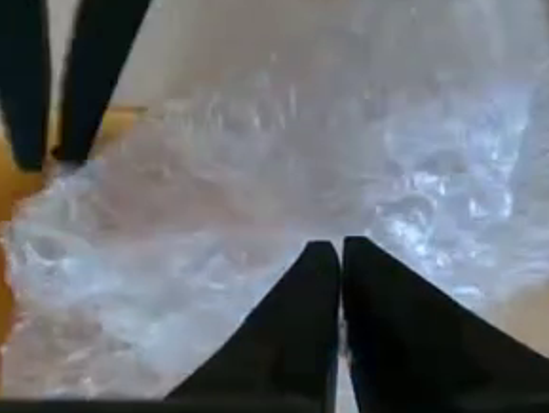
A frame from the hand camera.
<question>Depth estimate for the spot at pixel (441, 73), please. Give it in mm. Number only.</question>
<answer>212</answer>
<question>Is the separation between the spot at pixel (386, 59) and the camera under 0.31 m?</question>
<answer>yes</answer>
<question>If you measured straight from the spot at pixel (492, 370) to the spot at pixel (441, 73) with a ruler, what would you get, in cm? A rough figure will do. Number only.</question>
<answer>17</answer>
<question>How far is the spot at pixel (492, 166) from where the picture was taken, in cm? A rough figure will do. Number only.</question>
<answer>21</answer>
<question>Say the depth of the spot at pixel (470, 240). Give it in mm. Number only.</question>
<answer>216</answer>
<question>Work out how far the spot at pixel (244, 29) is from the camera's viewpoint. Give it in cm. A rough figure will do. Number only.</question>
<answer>21</answer>
